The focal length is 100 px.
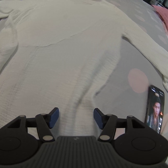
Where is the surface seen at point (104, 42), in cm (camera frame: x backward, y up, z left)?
(-24.5, 11.4, -5.6)

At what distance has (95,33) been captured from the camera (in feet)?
0.83

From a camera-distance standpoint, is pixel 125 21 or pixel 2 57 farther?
pixel 125 21

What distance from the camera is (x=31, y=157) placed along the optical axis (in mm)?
35

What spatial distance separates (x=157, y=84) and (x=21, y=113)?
365 millimetres

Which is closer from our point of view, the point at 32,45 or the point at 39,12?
the point at 32,45

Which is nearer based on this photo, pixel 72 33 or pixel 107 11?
pixel 72 33

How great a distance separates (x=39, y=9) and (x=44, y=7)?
2.5cm

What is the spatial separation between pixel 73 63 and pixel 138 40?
269mm

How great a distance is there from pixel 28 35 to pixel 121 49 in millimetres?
273

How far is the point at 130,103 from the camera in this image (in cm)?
20.3

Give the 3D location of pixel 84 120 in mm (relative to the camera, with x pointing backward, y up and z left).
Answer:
(-175, -68, -1)

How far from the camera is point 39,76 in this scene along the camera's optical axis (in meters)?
0.19

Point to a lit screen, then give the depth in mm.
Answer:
(155, 110), 198 mm

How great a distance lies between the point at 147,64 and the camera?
25.5cm

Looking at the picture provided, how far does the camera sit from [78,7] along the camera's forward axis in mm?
314

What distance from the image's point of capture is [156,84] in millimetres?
237

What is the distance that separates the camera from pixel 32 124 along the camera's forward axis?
0.265ft
